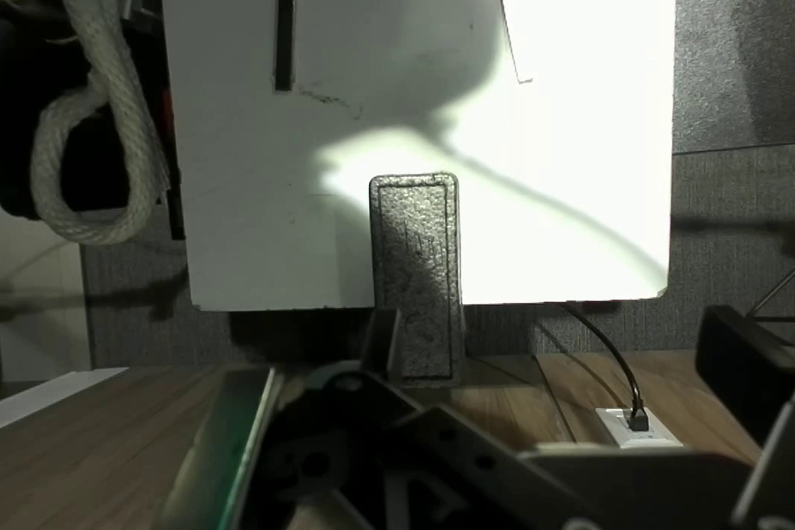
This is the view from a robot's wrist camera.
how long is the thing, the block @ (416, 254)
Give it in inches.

5.0

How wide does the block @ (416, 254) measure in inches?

2.1

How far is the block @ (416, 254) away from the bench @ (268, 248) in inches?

3.8

